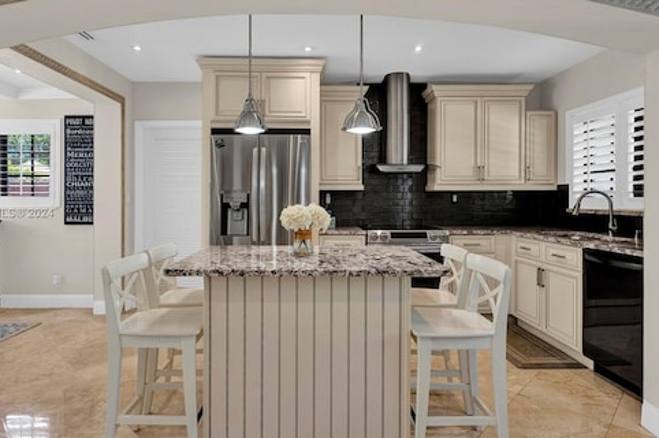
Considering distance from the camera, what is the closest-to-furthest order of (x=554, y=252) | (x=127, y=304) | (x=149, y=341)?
(x=149, y=341) < (x=554, y=252) < (x=127, y=304)

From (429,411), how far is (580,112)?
3288mm

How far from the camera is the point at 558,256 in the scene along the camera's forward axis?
3718 mm

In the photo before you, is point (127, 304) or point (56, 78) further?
point (127, 304)

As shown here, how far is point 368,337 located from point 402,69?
3.32m

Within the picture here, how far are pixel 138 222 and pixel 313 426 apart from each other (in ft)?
12.4

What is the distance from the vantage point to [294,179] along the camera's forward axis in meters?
4.25

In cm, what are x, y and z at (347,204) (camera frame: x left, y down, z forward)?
(-20, -16, 524)

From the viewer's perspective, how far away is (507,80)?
509 cm

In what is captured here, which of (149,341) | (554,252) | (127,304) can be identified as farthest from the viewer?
(127,304)

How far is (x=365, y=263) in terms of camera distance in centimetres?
217

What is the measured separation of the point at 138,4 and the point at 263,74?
207 cm

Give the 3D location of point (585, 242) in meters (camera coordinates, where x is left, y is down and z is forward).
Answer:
(-1.81, 0.17, 3.39)

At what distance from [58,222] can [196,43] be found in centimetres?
275

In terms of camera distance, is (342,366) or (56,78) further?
(56,78)

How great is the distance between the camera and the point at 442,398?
2934mm

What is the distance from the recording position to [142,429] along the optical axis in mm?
2510

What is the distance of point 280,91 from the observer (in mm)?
4301

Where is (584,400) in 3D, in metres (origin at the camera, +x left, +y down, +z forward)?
(-1.57, 1.12, 2.97)

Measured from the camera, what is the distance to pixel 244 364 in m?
2.11

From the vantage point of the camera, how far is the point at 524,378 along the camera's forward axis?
10.8ft

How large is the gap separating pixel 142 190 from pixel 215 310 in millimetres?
3562

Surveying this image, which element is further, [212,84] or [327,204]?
[327,204]
